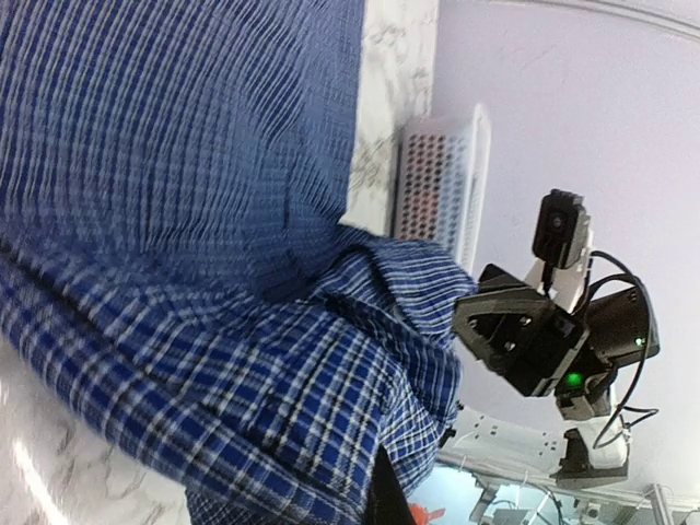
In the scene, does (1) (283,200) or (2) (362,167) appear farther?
(2) (362,167)

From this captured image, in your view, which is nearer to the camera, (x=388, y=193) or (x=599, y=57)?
(x=388, y=193)

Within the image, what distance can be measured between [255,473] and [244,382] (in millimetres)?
27

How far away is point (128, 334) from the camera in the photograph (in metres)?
0.094

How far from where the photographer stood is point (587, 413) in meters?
0.305

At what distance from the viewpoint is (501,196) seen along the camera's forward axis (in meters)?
0.651

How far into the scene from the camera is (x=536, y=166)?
0.614m

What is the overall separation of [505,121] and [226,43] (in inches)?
23.56

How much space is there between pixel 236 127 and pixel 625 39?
74.4 centimetres

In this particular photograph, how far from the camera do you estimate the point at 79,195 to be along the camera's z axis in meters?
0.118

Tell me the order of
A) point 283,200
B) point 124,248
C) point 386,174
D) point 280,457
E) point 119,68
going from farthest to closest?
1. point 386,174
2. point 283,200
3. point 124,248
4. point 119,68
5. point 280,457

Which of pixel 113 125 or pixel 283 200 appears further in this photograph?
pixel 283 200

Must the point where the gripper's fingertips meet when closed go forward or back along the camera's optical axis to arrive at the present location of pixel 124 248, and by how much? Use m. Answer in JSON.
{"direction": "forward", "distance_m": 0.049}

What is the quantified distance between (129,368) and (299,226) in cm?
18.9

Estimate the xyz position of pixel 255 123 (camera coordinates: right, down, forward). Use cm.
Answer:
(-5.8, -8.5, 19.6)

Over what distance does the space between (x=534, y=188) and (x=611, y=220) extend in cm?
16.6

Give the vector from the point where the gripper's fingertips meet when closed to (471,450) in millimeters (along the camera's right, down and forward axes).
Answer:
(177, 225, 412)

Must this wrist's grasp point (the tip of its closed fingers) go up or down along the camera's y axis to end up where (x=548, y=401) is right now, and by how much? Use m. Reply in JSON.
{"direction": "down", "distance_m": 0.226}

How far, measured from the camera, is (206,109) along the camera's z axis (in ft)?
0.528

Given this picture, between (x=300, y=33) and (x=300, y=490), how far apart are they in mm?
243

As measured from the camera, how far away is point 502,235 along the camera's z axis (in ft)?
2.185

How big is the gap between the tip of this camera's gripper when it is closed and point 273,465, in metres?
0.028

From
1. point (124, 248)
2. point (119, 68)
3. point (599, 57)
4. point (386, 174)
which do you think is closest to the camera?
point (119, 68)

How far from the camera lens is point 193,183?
0.547 ft

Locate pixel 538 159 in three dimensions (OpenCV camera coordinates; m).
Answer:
(0.338, -0.206, 0.609)

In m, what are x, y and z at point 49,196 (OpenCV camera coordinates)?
(-0.120, -0.029, 0.107)

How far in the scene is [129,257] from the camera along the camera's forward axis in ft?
0.473
